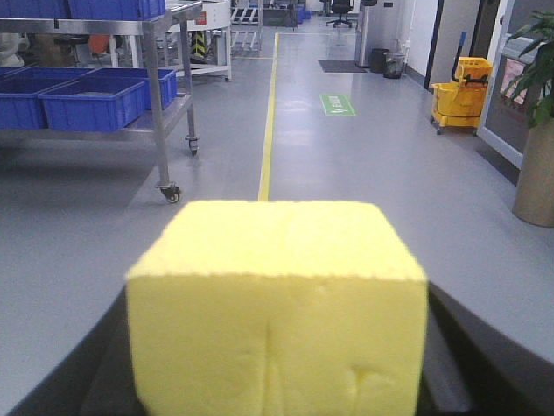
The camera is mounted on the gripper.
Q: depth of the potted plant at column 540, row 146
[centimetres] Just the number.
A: 189.8
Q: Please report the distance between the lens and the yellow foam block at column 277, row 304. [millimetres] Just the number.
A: 78
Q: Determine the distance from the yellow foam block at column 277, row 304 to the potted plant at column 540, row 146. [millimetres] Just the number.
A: 2170
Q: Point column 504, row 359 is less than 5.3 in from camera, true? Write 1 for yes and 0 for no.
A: 1
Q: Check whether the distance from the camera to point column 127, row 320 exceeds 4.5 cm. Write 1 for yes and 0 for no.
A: 1
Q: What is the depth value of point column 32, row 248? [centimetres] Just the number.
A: 182.0
